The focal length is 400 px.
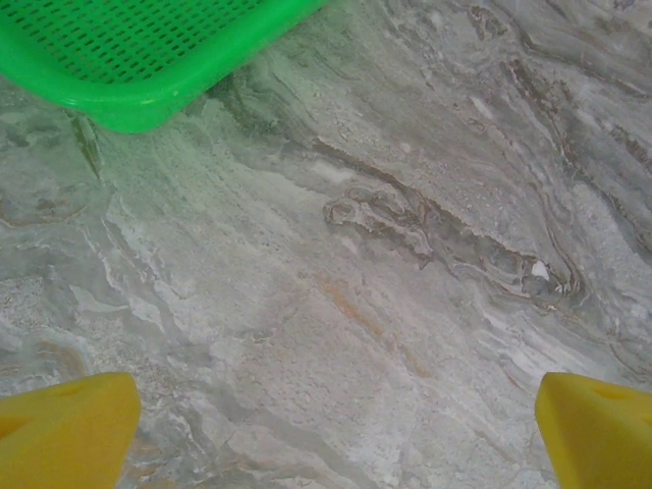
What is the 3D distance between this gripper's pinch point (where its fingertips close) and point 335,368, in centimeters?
21.6

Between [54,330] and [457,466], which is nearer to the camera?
[54,330]

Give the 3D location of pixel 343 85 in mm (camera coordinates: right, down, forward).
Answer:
(12, -149, 371)

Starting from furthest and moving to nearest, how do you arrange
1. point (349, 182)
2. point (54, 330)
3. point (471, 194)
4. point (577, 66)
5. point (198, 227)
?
point (577, 66), point (471, 194), point (349, 182), point (198, 227), point (54, 330)

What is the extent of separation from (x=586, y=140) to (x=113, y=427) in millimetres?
537

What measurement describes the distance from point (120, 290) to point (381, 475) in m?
0.23

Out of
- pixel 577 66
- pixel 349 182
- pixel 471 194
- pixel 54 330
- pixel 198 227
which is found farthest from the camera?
pixel 577 66

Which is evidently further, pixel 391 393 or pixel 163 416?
pixel 391 393

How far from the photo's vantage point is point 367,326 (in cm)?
31.8

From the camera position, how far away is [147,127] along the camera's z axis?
0.918 ft

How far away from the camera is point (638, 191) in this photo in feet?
1.54

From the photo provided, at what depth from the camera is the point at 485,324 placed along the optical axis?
35.3cm

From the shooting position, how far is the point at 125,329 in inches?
10.37

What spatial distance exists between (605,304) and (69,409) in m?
0.47

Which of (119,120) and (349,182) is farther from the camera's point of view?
(349,182)

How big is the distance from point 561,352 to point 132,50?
0.45 meters

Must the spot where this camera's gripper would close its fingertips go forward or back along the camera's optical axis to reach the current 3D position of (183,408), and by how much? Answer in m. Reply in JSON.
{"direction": "forward", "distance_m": 0.170}

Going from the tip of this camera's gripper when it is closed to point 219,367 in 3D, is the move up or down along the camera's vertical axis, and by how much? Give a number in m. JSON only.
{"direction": "down", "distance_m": 0.050}

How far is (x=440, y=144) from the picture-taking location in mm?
390

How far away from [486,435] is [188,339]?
9.84 inches

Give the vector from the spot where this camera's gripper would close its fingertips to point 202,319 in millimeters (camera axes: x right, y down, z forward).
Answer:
(-92, 17, 187)

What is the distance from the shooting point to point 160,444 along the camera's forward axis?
0.25 metres

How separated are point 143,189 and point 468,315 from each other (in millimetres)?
283

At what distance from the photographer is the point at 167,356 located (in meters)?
0.27

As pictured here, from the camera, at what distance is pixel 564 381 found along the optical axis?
0.08 meters

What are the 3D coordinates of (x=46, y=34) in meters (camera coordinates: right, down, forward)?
(-0.209, -0.155, 0.290)

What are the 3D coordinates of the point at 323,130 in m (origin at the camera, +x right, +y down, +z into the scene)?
(-0.007, -0.100, 0.351)
